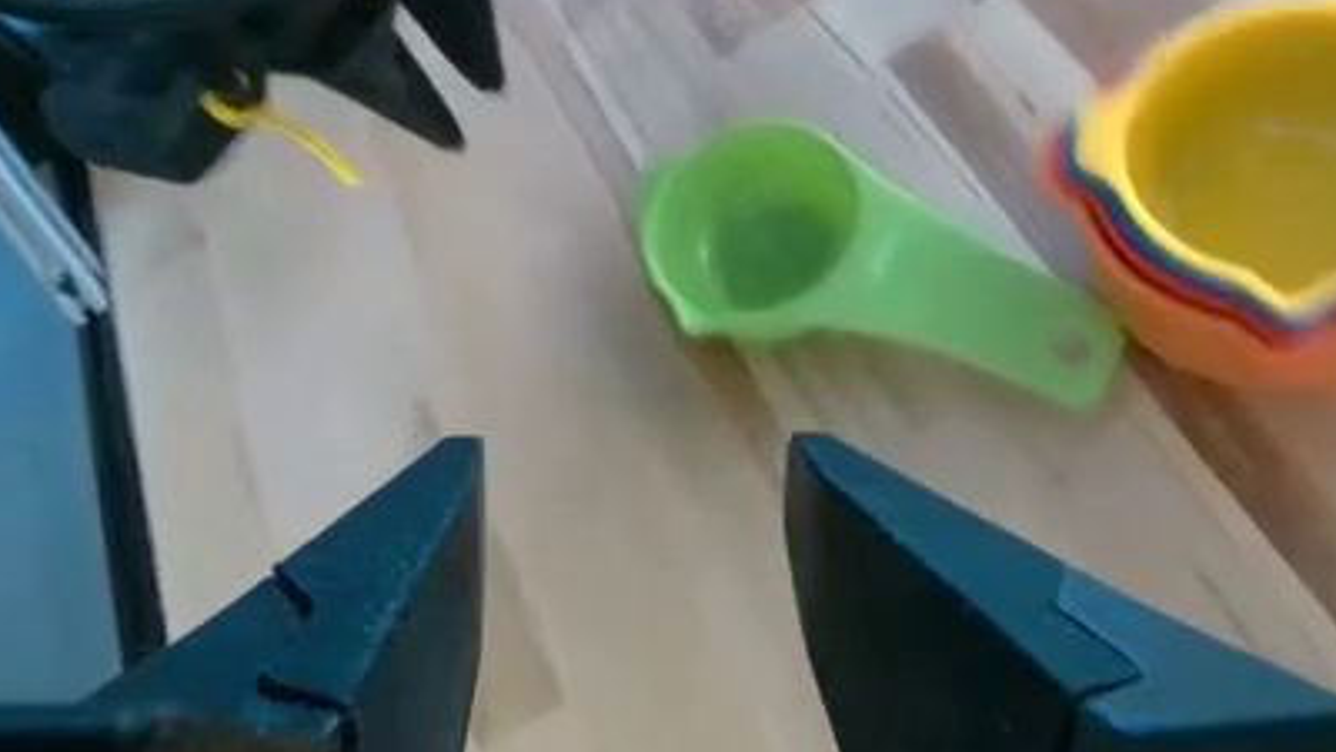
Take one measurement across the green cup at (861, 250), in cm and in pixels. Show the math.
True size ≈ 12.9 cm
Endpoints: (640, 210), (1083, 292)
Size in the image = √((1083 - 640)² + (292 - 210)²) = 451 px
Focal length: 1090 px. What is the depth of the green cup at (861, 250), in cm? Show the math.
Distance = focal length · true size / size in the image = 1090 · 12.9 / 451 = 31.2 cm
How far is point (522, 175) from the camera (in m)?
0.404
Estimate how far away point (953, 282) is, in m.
0.298
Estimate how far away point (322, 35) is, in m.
0.270
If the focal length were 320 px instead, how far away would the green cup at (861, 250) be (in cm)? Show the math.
Distance = focal length · true size / size in the image = 320 · 12.9 / 451 = 9.2 cm
